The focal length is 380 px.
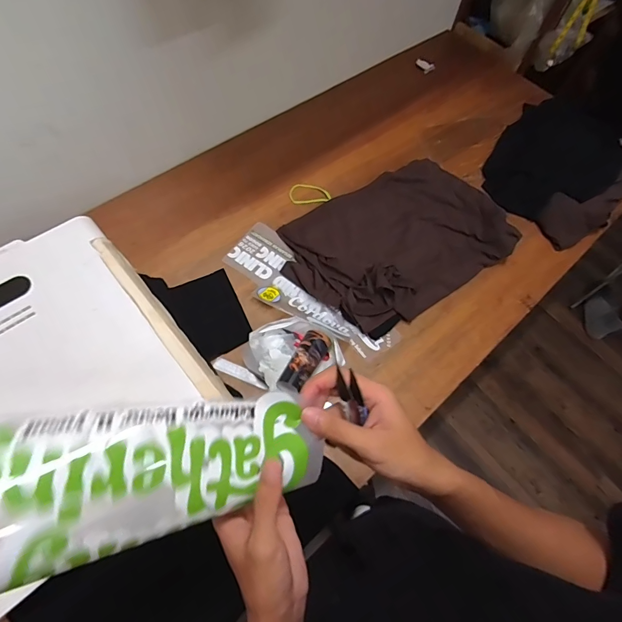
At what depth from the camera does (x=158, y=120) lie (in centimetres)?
104.4

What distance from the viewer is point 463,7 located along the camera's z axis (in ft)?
4.462

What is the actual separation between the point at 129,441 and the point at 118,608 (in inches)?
23.10

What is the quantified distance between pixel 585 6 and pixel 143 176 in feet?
4.648

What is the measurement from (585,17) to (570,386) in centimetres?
140.6

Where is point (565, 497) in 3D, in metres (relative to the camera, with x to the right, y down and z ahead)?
(1.029, 0.757, 1.528)

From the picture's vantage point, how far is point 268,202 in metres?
1.010

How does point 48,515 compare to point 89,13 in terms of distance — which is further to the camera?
point 89,13

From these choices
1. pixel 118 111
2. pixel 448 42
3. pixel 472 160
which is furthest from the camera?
pixel 448 42

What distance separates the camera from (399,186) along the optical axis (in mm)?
1001

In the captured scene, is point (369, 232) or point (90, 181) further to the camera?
point (90, 181)

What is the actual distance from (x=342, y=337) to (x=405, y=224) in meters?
0.372

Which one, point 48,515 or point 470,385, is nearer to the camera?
point 48,515

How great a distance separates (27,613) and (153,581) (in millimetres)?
181

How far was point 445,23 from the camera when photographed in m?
1.394

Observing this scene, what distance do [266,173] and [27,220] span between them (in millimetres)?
653

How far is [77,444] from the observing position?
23.3 cm

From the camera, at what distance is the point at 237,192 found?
1023mm

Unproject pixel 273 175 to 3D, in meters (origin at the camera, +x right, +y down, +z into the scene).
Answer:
(-0.105, -0.381, 1.063)

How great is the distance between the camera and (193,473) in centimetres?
26.2

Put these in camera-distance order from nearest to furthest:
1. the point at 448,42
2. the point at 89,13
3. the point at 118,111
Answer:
the point at 89,13 < the point at 118,111 < the point at 448,42

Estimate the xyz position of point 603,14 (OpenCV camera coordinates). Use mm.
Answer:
(1234, -1249, 1591)

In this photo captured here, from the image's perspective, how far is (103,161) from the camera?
3.468 ft
